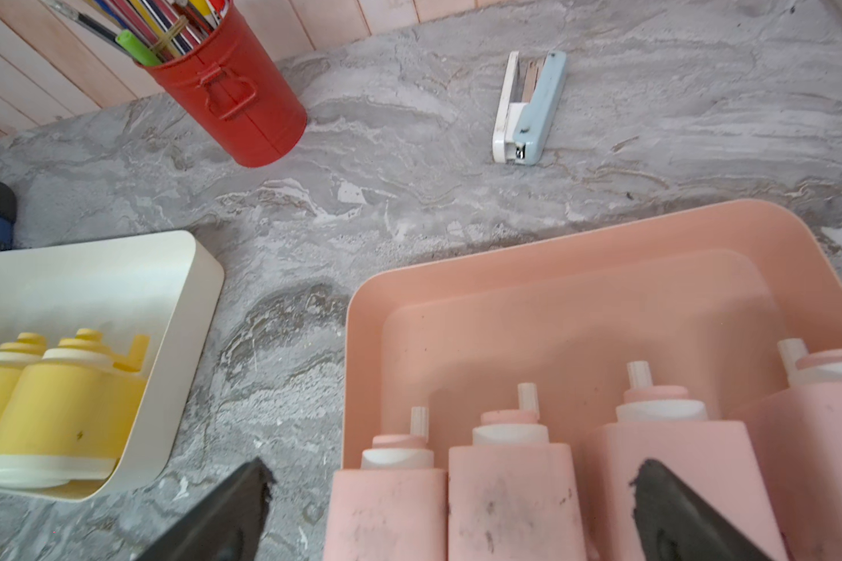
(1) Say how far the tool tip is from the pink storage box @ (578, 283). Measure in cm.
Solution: Looks like 19.3 cm.
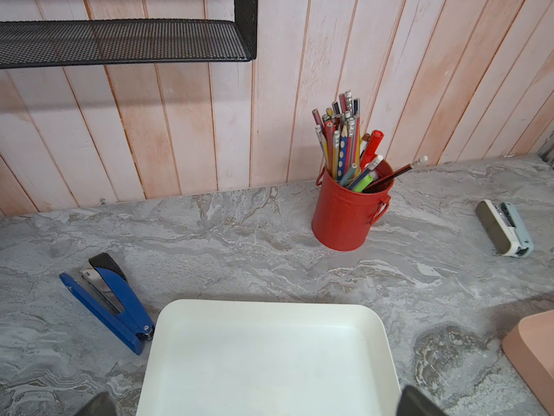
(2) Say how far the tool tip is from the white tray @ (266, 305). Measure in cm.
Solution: Looks like 26.5 cm.
